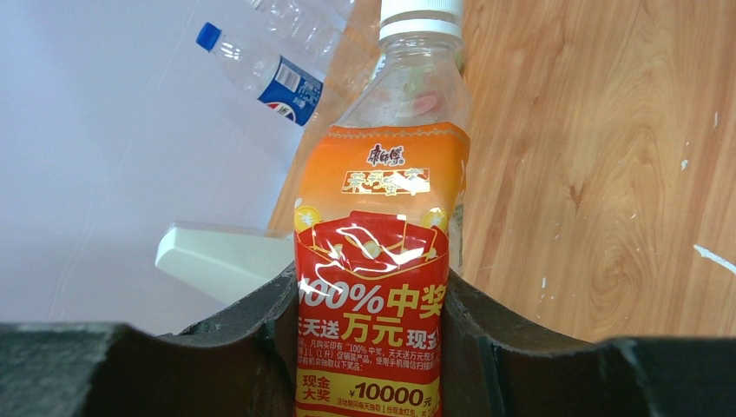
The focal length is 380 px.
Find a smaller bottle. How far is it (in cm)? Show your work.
Position in the image: (261, 73)
Endpoints: (253, 97), (281, 55)
Size in pixels = √((281 − 253)² + (97 − 55)²) = 50 px
Physical size ≈ 6.8 cm
Depth = focal length × physical size ÷ size in pixels = 380 × 6.8 ÷ 50 = 51.7 cm
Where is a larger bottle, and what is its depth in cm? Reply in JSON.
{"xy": [379, 203], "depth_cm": 9.7}
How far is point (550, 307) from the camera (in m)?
0.28
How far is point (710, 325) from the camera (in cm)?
21.8
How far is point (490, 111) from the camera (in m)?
0.40
